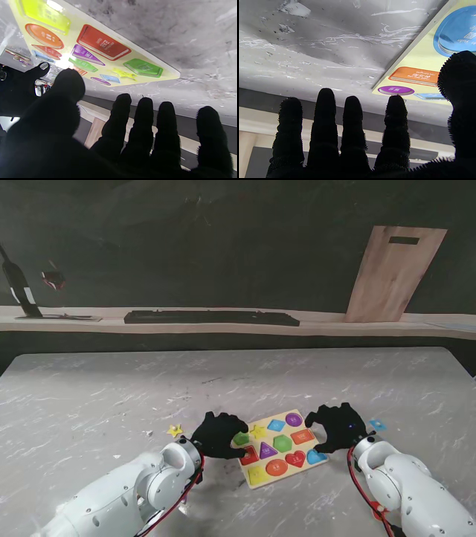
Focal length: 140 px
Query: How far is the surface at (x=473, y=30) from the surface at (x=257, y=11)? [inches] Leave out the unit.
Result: 5.2
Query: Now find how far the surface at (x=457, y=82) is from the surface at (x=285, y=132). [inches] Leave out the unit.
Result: 4.2
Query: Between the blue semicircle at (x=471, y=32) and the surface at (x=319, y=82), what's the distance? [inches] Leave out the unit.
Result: 7.5
